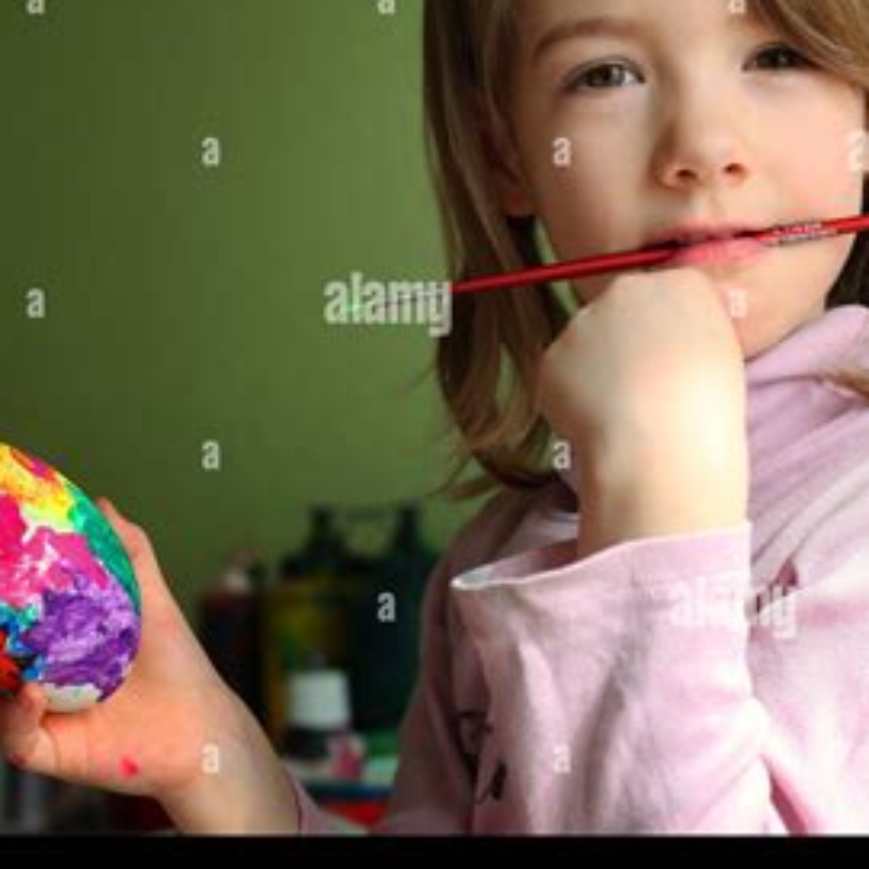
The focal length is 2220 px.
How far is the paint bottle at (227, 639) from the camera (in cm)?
114.8
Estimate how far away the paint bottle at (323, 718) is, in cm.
134.9
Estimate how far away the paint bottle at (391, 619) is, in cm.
129.5
